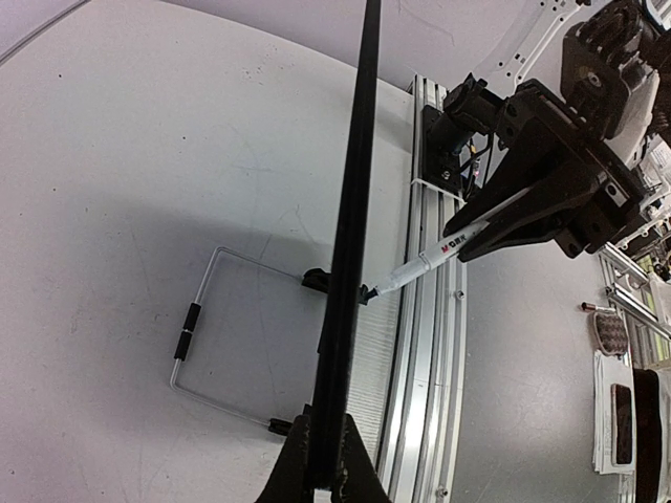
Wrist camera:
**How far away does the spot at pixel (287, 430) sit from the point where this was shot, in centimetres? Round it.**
30 cm.

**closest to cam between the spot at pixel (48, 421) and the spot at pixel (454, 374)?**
The spot at pixel (48, 421).

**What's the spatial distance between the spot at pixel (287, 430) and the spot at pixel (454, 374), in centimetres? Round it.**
20 cm.

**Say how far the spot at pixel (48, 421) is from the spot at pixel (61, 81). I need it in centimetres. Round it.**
46 cm.

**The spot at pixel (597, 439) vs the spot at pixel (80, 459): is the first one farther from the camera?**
Yes.

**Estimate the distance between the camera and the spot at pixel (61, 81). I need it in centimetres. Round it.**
39 cm.

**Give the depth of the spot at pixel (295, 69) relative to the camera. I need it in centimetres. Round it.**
56 cm.

